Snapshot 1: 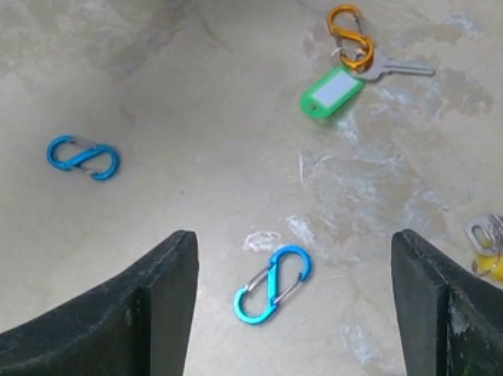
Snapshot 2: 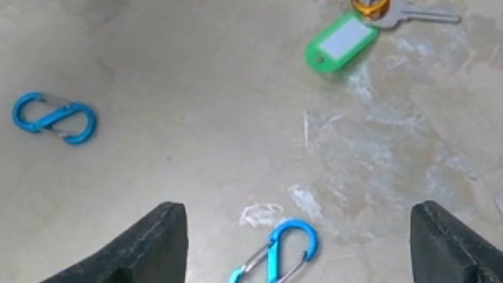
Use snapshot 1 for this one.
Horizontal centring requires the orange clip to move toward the left.
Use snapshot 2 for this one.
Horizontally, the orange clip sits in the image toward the right.
